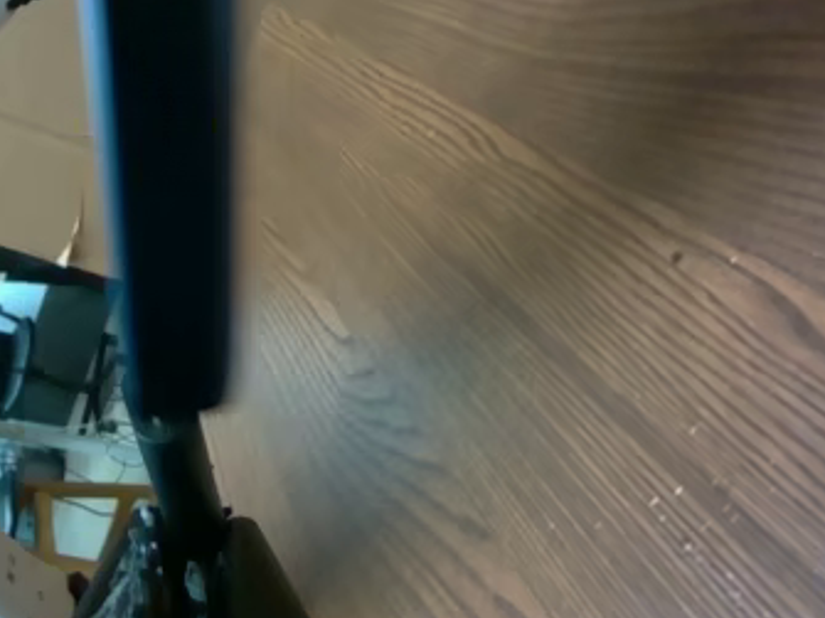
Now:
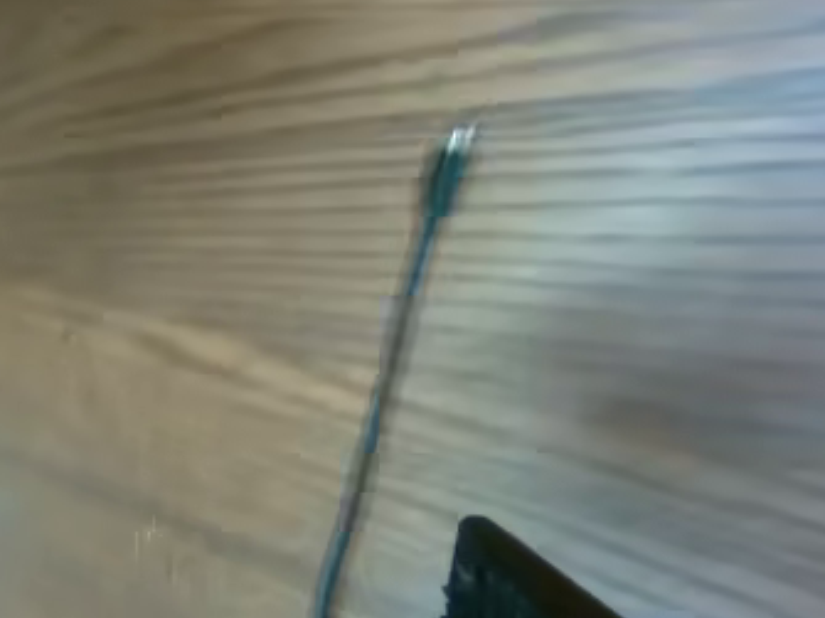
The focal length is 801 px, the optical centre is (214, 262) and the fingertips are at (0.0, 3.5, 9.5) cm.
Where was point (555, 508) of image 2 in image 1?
out of view
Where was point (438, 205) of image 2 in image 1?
out of view
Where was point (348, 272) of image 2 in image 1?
out of view
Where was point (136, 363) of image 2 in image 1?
[751, 316]
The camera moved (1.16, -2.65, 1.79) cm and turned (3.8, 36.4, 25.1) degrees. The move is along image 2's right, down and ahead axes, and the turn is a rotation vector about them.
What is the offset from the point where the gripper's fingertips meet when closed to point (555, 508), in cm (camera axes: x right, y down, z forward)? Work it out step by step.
Same point in image 1: out of view, so can't triangulate
Depth by eye ≈ 24.0 cm
Right of the camera = (x − centre x) × depth ÷ focal length = (555 − 214) × 24.0 ÷ 801 = 10.2 cm
Down from the camera = (y − centre y) × depth ÷ focal length = (508 − 262) × 24.0 ÷ 801 = 7.4 cm
Offset = (right, down, depth) − fingertips = (10.2, 7.4, 24.0) − (0.0, 3.5, 9.5) = (10.2, 3.9, 14.5) cm
If I closed now, would that point be between the fingertips? no
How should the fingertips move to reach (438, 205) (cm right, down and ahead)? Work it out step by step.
Same point in image 1: out of view, so can't triangulate
Depth by eye ≈ 25.9 cm
Right of the camera = (x − centre x) × depth ÷ focal length = (438 − 214) × 25.9 ÷ 801 = 7.2 cm
Down from the camera = (y − centre y) × depth ÷ focal length = (205 − 262) × 25.9 ÷ 801 = -1.8 cm
Offset = (right, down, depth) − fingertips = (7.2, -1.8, 25.9) − (0.0, 3.5, 9.5) = (7.2, -5.3, 16.4) cm
If I closed now, would that point be between the fingertips? no
